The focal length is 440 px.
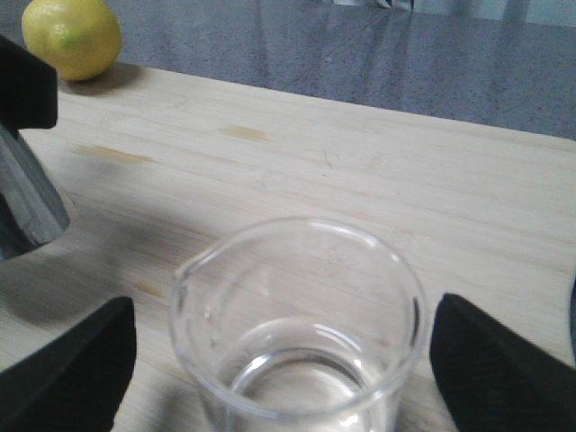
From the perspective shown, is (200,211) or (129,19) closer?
(200,211)

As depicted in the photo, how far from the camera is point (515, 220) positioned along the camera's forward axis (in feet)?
0.649

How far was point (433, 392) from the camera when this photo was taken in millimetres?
134

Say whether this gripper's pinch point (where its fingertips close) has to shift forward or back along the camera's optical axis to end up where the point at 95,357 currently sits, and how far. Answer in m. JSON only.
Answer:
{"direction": "back", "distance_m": 0.026}

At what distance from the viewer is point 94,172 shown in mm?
244

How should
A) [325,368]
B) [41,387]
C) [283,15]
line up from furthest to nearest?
1. [283,15]
2. [325,368]
3. [41,387]

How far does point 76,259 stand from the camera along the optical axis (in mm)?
188

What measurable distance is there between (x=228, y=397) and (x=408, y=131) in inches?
8.79

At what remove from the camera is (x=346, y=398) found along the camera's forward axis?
13.3 centimetres

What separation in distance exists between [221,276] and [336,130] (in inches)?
7.33

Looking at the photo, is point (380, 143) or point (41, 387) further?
point (380, 143)

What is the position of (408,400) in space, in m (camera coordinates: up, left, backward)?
(-0.058, -0.035, -0.132)

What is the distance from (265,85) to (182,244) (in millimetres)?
228

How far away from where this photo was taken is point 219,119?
0.292 metres

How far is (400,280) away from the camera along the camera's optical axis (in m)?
0.171

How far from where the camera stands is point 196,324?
0.093m

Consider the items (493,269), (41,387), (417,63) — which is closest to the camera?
(41,387)

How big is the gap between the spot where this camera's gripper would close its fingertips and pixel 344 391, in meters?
0.035

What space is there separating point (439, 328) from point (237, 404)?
60mm

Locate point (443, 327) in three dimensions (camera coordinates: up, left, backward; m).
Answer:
(-0.030, -0.038, -0.111)

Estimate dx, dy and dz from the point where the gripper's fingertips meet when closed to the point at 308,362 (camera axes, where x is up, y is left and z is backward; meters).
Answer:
(-0.019, -0.005, -0.027)

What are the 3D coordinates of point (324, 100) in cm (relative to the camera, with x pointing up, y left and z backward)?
(7.4, -2.3, -30.8)

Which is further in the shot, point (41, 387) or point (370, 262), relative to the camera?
point (370, 262)

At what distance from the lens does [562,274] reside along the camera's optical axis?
0.561ft

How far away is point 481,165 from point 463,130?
0.129ft

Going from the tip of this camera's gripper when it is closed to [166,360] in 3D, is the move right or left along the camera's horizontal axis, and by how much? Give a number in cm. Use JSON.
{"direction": "left", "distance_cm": 4.2}

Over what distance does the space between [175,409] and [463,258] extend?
4.77 inches
